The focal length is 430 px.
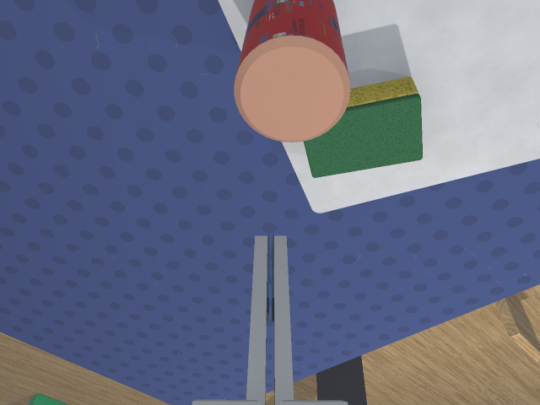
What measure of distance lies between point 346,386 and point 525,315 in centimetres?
85.8

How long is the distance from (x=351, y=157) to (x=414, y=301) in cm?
28.3

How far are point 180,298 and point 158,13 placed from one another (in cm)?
37.5

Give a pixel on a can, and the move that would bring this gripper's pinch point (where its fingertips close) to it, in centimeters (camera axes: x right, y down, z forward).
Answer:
[292, 70], offset (1.2, -8.6, 8.1)

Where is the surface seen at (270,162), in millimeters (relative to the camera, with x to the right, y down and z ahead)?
(0, -39, 426)

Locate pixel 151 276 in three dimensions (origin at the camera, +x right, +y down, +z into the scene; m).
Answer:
(-0.153, 0.095, 0.557)

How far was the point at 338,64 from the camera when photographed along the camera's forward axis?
23.1cm

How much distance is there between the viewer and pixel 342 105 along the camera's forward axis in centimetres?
24.5

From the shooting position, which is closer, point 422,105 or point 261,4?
point 261,4

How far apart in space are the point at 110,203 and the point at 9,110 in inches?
5.18

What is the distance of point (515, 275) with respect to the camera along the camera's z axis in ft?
1.713

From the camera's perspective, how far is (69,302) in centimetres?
60.5

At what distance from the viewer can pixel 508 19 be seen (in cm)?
32.6

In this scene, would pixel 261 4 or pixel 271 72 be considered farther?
pixel 261 4

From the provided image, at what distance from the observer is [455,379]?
2399 millimetres

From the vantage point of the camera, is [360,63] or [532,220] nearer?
[360,63]

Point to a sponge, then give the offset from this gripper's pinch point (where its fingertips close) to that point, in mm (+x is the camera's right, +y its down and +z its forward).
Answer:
[371,131], offset (83, -74, 203)

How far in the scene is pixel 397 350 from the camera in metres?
2.227

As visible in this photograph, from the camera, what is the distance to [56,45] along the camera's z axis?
0.357 meters
